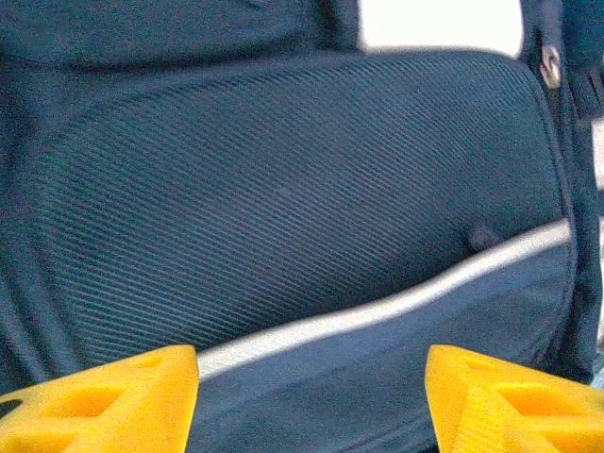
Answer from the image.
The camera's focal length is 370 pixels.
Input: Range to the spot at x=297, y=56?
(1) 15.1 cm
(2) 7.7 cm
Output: (1)
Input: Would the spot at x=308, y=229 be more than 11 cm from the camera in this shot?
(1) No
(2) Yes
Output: (2)
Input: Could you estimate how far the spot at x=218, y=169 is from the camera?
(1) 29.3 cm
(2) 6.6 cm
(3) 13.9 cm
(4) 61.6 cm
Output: (3)
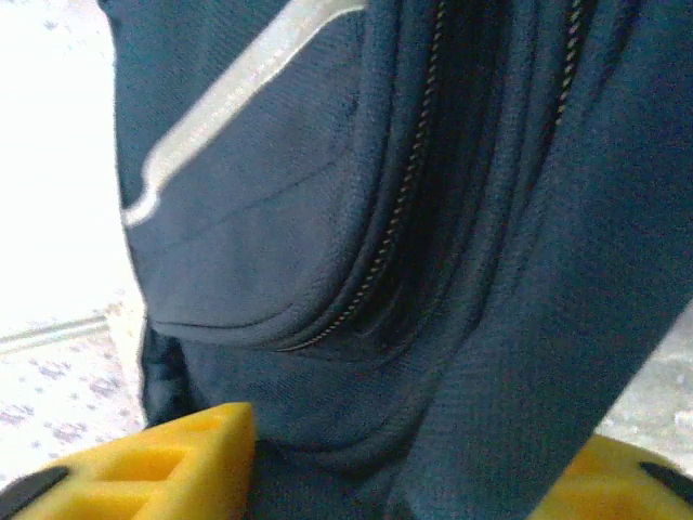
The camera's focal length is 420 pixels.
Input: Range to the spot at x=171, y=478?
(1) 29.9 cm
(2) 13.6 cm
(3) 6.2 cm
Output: (3)
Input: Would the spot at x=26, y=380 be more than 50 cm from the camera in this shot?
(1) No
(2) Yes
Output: (2)
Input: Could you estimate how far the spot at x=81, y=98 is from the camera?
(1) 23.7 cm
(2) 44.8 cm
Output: (2)
